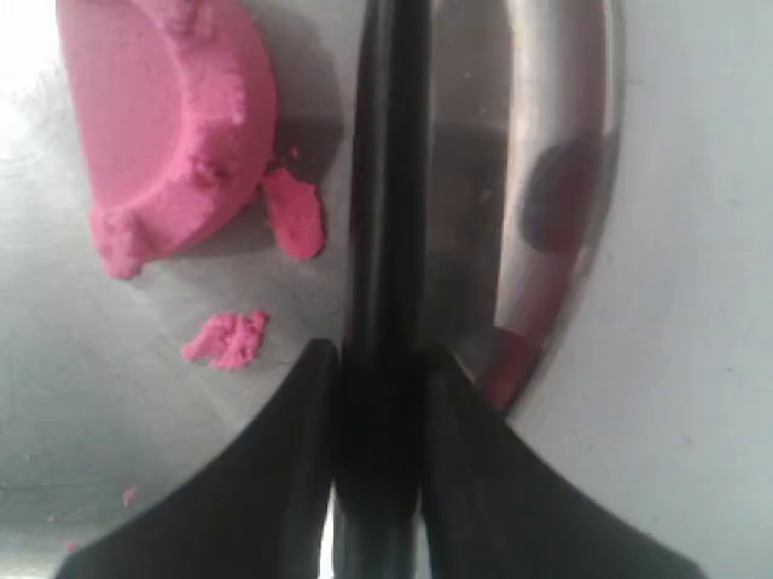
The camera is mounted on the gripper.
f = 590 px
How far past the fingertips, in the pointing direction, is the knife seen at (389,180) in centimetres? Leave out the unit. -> 0.6
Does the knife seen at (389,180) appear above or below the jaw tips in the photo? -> above
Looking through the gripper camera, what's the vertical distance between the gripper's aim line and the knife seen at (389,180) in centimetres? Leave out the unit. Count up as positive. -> 4.7
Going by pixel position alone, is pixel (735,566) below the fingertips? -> yes
